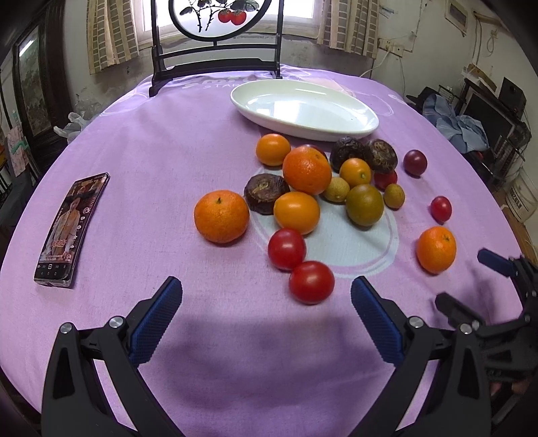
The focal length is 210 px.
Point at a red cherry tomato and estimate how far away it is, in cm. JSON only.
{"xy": [286, 248], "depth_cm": 14.2}
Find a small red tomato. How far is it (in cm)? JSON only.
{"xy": [311, 279], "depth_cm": 12.6}
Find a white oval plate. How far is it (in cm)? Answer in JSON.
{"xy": [298, 108], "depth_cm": 33.5}
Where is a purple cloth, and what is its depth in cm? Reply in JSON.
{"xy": [245, 360], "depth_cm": 11.3}
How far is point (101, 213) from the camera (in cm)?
18.0
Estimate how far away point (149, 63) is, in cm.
80.4
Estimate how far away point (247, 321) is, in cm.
13.1
